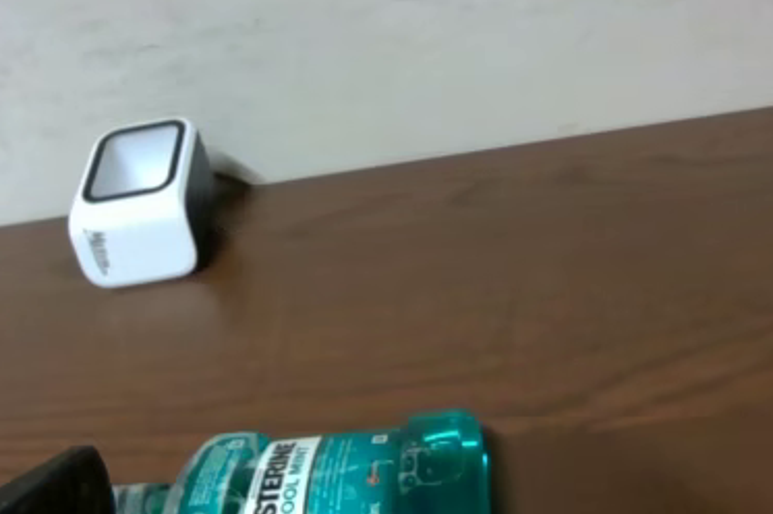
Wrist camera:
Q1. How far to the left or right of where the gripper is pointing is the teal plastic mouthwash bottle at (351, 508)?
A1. For the teal plastic mouthwash bottle at (351, 508): 3.2 cm left.

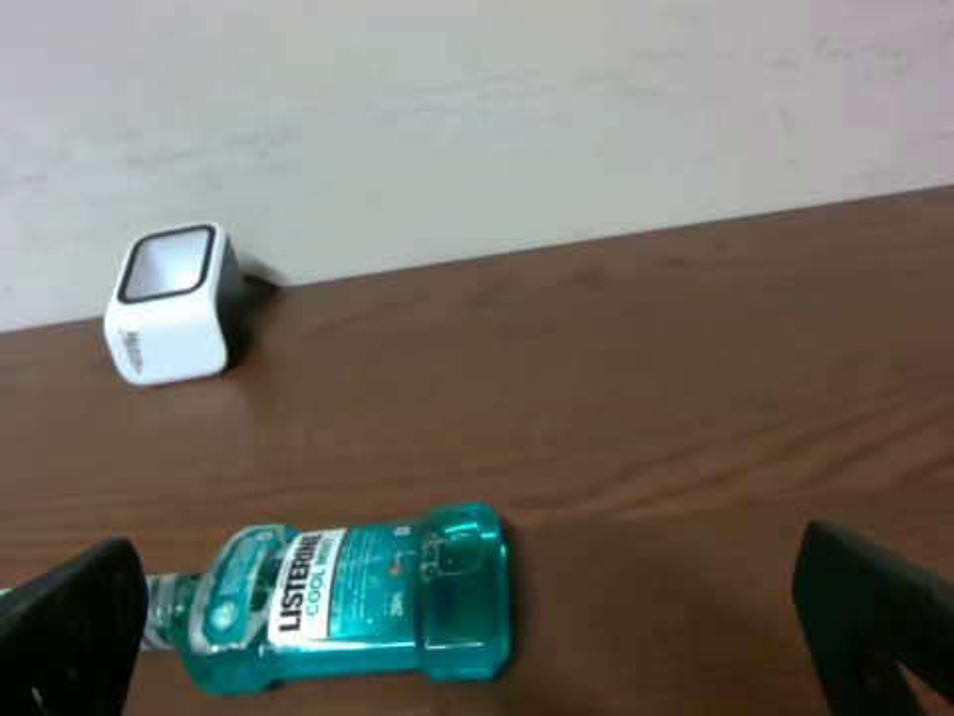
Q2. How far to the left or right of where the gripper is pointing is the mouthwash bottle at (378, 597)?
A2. For the mouthwash bottle at (378, 597): 3.1 cm left.

